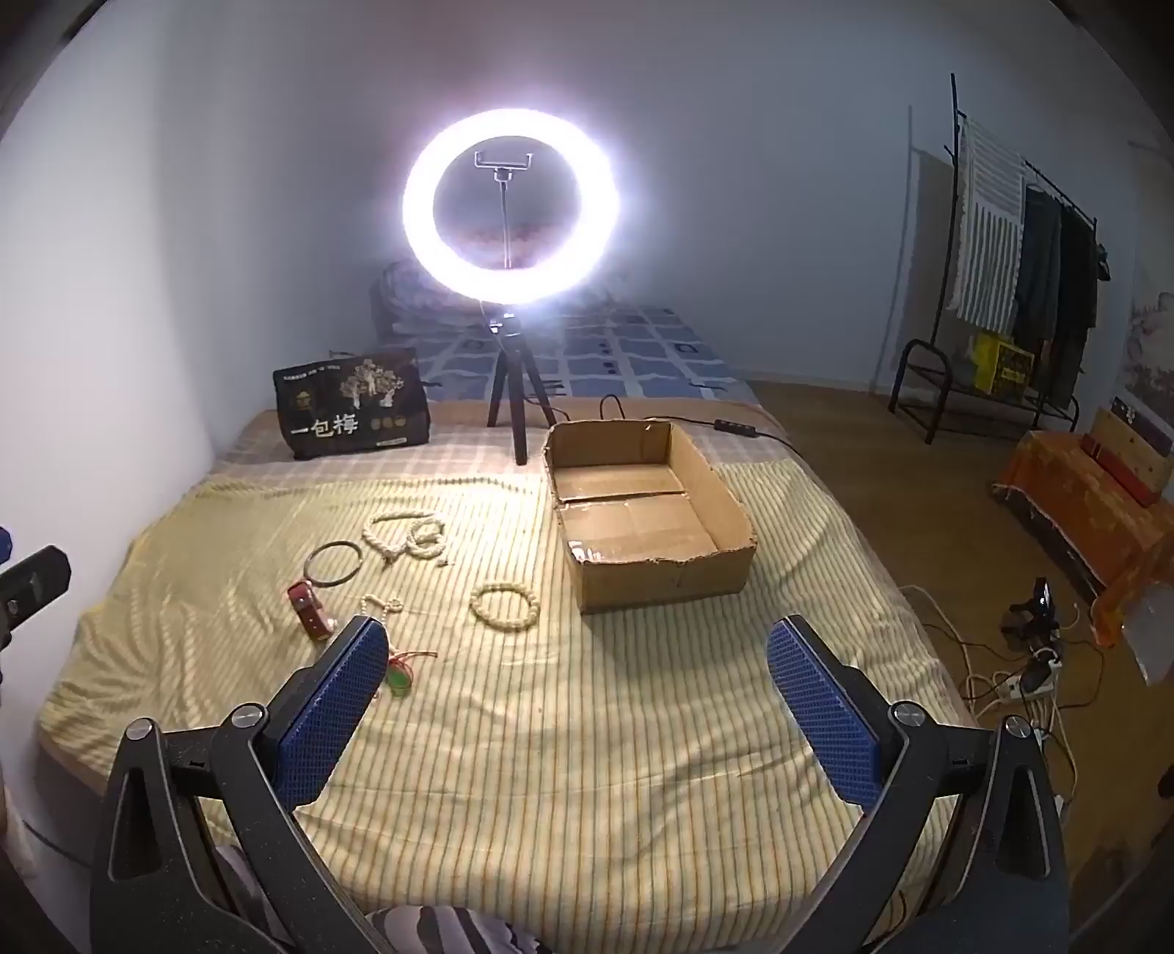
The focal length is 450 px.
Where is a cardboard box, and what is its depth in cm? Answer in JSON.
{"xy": [654, 528], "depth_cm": 48.9}
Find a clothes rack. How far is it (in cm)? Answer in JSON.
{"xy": [935, 379], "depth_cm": 144.4}
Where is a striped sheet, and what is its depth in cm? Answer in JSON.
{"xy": [613, 780], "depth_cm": 26.2}
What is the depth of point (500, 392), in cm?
66.6
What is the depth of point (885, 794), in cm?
4.4
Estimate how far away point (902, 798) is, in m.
0.042
